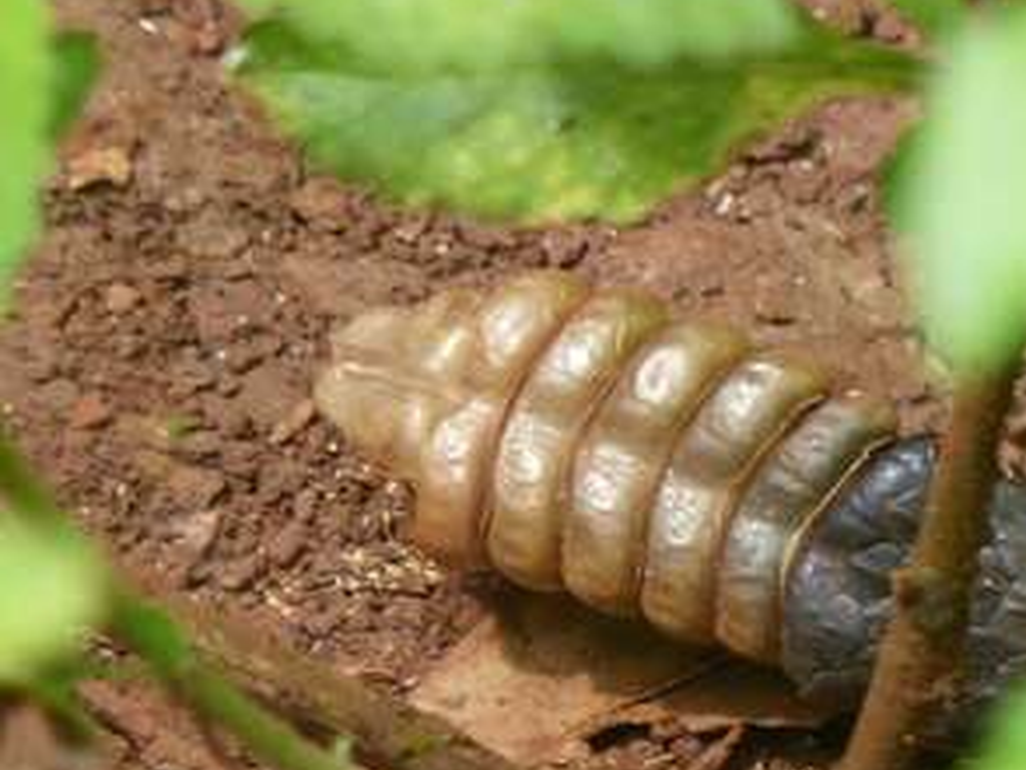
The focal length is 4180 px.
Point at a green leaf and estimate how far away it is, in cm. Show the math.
Position in the image: (548, 120)
Opposite edges: (288, 127), (905, 78)
Apparent size = sqrt((905 - 288)**2 + (127 - 78)**2) = 619 px
True size ~ 3.3 cm
Distance = focal length * true size / apparent size = 4180 * 3.3 / 619 = 22.3 cm
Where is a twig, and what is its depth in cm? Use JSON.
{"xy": [453, 768], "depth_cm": 26.1}
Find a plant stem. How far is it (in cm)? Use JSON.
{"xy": [929, 600], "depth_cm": 26.1}
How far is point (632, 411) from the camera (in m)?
0.352
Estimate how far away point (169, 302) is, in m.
0.362
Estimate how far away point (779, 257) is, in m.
0.368
